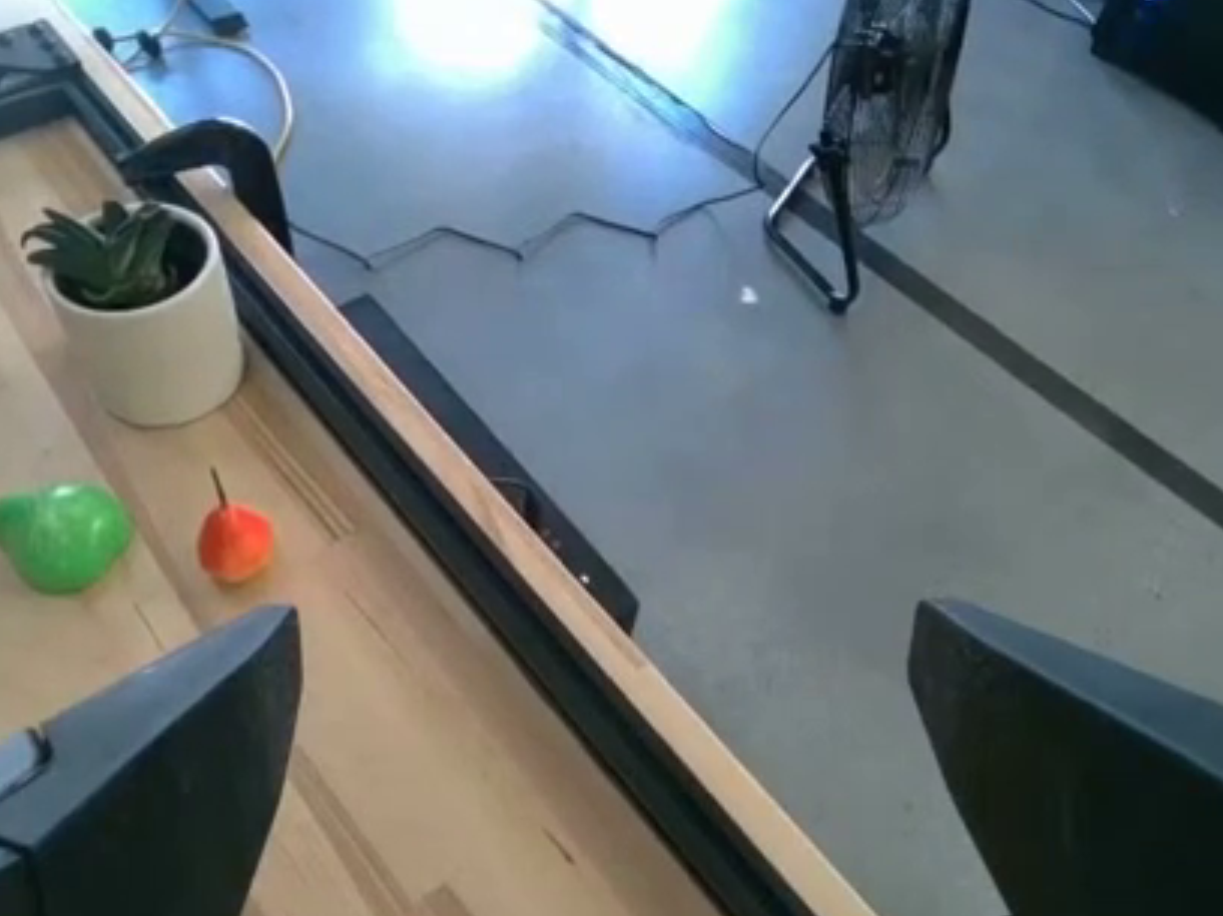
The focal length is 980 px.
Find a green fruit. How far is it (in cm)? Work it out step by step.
Pixel: (64, 527)
Edges: (5, 550), (129, 526)
Apparent span = √((129 − 5)² + (550 − 526)²) = 126 px
Actual span ≈ 5.0 cm
Depth = focal length × actual span ÷ apparent span = 980 × 5.0 ÷ 126 = 38.9 cm
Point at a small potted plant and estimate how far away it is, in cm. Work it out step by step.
Pixel: (130, 262)
Edges: (102, 206), (198, 416)
Apparent span = √((198 − 102)² + (416 − 206)²) = 231 px
Actual span ≈ 10.1 cm
Depth = focal length × actual span ÷ apparent span = 980 × 10.1 ÷ 231 = 42.8 cm
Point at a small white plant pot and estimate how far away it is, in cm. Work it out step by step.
Pixel: (157, 352)
Edges: (70, 355), (230, 295)
Apparent span = √((230 − 70)² + (355 − 295)²) = 171 px
Actual span ≈ 7.6 cm
Depth = focal length × actual span ÷ apparent span = 980 × 7.6 ÷ 171 = 43.6 cm
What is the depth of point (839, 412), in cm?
164.1
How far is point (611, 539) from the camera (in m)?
1.468
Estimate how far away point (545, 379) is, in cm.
165.8
